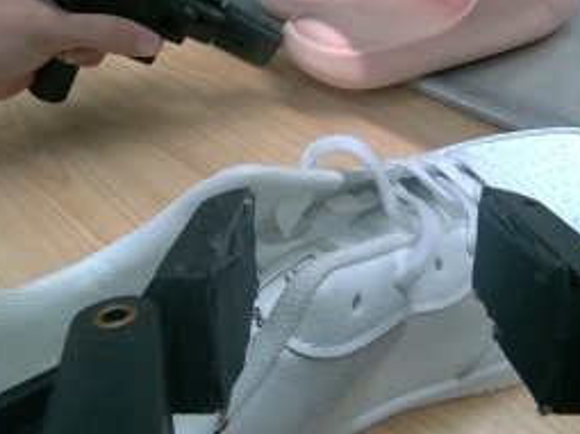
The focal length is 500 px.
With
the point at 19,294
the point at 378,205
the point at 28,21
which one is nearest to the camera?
the point at 19,294

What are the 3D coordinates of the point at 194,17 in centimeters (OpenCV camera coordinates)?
(-5.2, -11.1, 27.2)

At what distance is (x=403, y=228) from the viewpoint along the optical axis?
0.146m

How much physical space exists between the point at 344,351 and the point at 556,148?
145mm

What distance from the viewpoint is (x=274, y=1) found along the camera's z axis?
0.383 m

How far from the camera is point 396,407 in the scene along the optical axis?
0.560ft

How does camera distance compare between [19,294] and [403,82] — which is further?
[403,82]

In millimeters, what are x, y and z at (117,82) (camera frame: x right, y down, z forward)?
(-126, -99, 368)

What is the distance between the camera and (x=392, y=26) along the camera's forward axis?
33.4 cm

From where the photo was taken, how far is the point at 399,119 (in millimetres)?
312

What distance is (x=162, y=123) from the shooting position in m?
0.331

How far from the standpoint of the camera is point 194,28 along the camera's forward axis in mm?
279

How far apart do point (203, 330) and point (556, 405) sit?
5.5 centimetres

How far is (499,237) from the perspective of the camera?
88 millimetres

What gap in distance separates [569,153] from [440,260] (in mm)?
107

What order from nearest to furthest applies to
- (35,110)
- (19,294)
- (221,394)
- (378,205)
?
(221,394), (19,294), (378,205), (35,110)

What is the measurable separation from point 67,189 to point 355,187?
0.664ft

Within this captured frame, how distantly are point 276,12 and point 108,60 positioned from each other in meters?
0.137

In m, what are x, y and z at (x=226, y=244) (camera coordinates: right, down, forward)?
(-0.010, 0.004, 0.082)

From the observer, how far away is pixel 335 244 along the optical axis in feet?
0.573

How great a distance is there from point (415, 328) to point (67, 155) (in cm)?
26.0

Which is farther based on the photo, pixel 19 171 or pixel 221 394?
pixel 19 171

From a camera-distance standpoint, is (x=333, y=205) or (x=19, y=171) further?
(x=19, y=171)
